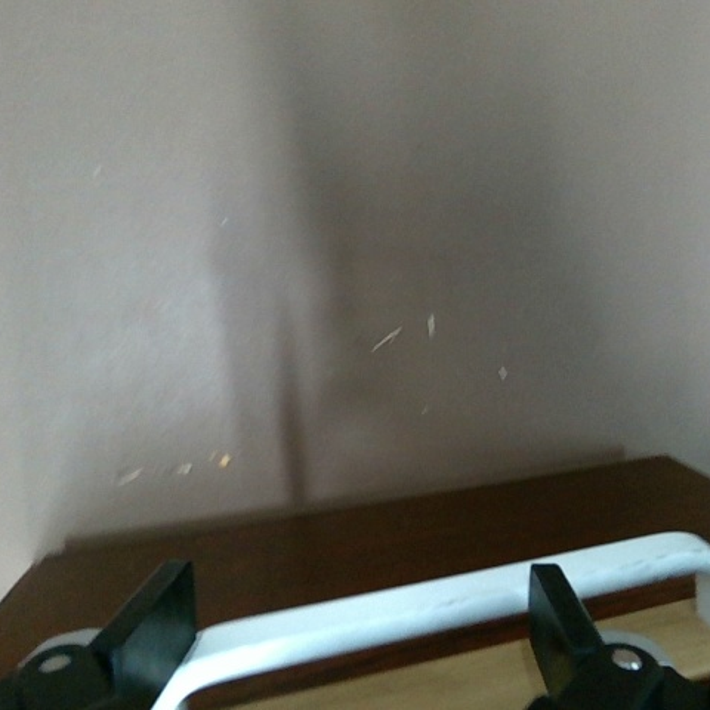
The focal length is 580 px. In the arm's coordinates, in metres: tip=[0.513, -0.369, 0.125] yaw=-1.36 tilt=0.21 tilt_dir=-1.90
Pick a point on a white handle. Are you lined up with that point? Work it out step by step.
White handle: at (511, 601)
Spot straight below the gripper: (360, 578)
Offset right in the picture ≈ 0.040 m
Offset up in the picture ≈ -0.004 m
Picture right, in the arm's axes = (cos(yaw), sin(yaw)) = (cos(-1.36), sin(-1.36)) = (0.209, -0.978)
Picture up, in the arm's axes = (-sin(yaw), cos(yaw)) = (0.978, 0.209)
Move = offset right · picture right + offset up · picture up = 0.040 · (0.209, -0.978) + (-0.004) · (0.978, 0.209) = (0.004, -0.040) m
Target = tip + move = (0.513, -0.369) + (0.004, -0.040) = (0.517, -0.409) m
Distance to move = √(0.004² + (-0.040)²) = 0.040 m
Lined up (within 0.02 m)? 0.040 ≥ 0.02, so no
